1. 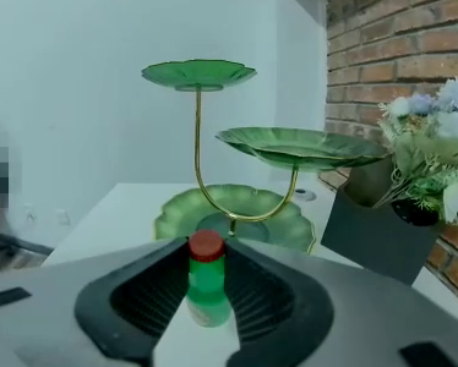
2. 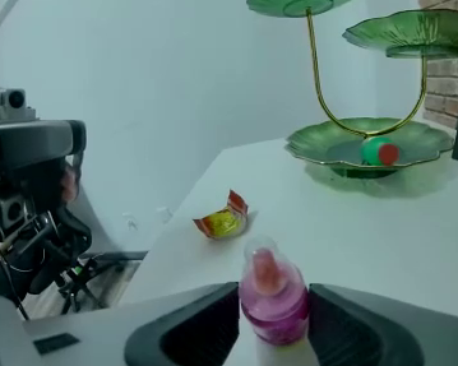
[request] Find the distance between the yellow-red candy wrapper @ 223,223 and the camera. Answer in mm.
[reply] 198 millimetres
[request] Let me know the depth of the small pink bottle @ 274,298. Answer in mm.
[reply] 83 millimetres
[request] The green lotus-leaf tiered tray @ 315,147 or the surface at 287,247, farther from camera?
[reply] the green lotus-leaf tiered tray @ 315,147
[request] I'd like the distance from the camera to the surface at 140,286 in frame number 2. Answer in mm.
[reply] 181 millimetres
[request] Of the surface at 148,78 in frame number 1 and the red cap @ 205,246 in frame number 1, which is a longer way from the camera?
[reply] the surface at 148,78 in frame number 1
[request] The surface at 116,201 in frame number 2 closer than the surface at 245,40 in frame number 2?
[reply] no
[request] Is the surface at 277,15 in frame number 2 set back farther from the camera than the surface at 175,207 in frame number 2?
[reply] no
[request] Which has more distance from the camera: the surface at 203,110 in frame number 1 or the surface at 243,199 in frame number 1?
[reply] the surface at 203,110 in frame number 1
